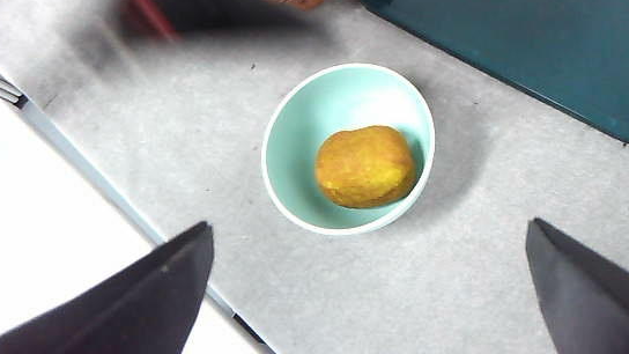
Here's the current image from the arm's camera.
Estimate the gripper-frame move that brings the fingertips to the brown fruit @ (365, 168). 0.3 cm left, then 8.8 cm down, then 20.5 cm forward.
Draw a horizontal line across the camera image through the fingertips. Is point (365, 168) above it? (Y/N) Y.
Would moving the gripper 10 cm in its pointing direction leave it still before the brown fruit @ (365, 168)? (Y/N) Y.
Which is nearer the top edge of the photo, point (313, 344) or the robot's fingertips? The robot's fingertips.
